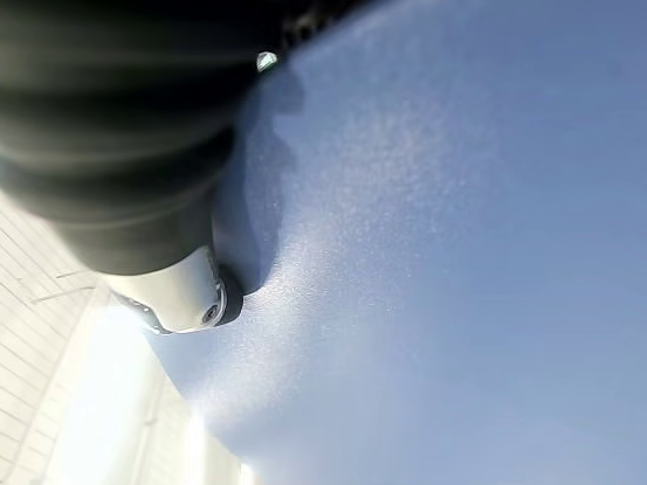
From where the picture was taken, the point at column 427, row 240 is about 9.1 cm away.
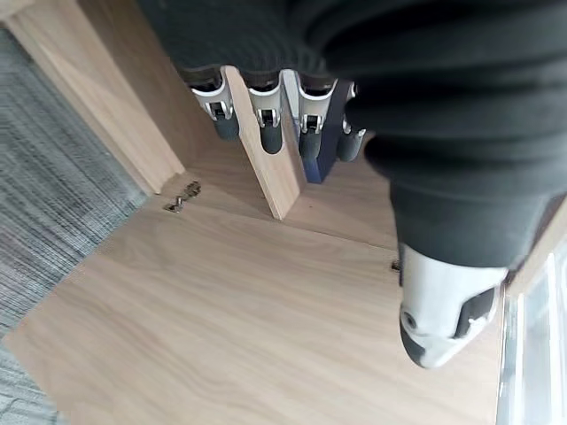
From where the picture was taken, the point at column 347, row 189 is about 57.5 cm away.
